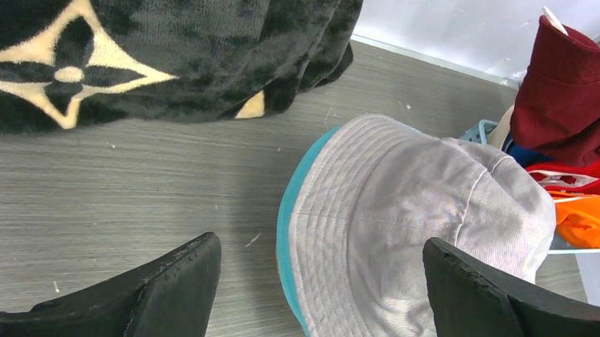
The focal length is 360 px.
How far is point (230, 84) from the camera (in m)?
0.354
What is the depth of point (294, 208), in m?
0.282
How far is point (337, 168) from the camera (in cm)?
28.7
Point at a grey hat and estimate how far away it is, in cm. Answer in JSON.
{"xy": [392, 186], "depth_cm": 25.5}
